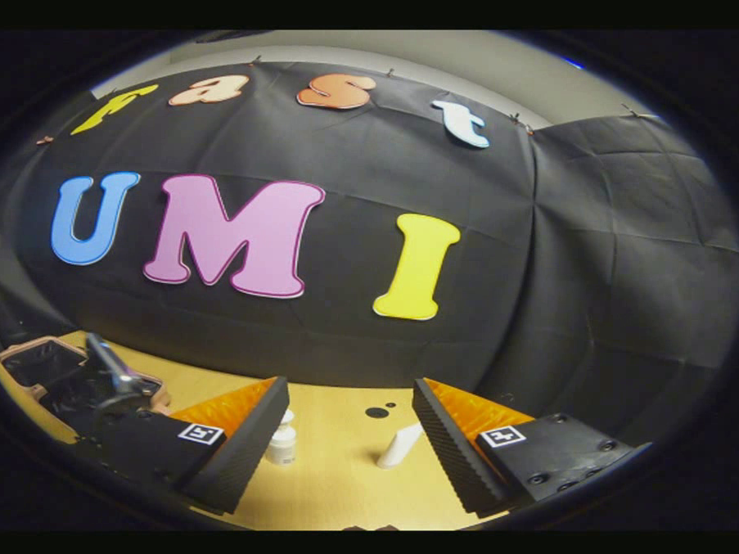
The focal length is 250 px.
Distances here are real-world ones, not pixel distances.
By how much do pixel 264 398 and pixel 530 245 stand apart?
0.80 metres

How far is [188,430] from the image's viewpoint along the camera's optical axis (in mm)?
53

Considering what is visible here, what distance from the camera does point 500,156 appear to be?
1.801ft

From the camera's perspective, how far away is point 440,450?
0.08m

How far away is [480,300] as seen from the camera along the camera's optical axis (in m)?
0.62

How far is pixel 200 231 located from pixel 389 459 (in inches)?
23.64

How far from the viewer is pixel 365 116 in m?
0.43

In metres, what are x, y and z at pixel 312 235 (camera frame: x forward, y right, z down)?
(0.473, -0.111, -0.094)

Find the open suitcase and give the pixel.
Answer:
[44, 362]

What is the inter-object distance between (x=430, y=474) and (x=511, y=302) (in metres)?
0.58

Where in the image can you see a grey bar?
(114, 365)

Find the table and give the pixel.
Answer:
[335, 485]

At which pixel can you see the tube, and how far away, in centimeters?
[400, 444], 29.5 centimeters

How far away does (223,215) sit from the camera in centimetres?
41.3

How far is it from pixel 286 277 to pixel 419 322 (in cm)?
32.9

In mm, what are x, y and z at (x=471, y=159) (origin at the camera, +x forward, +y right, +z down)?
(526, 270, -353)

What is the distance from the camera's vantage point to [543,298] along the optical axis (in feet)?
2.01

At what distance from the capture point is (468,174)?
1.745 ft

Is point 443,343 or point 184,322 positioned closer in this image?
point 184,322

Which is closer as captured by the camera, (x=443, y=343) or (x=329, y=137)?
(x=329, y=137)

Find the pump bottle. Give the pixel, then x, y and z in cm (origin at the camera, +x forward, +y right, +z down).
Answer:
(282, 444), at (25.0, -11.8, 26.4)
